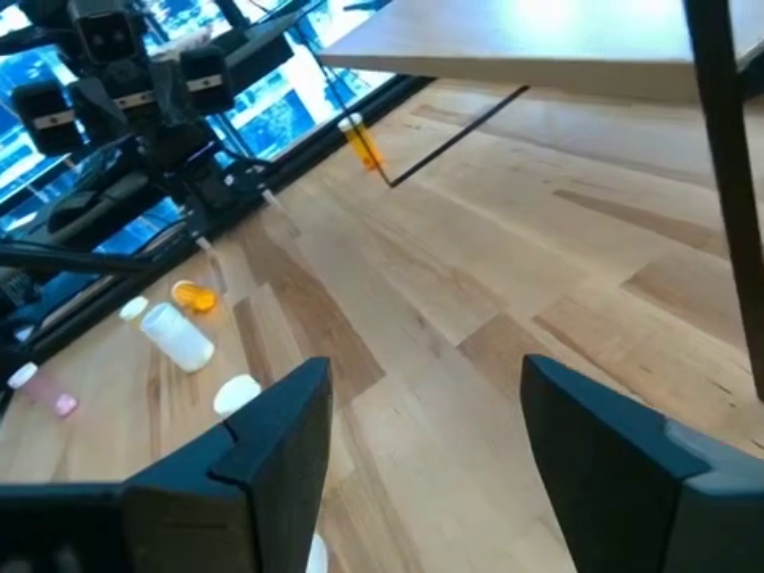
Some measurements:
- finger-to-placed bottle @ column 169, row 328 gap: 0.381 metres.
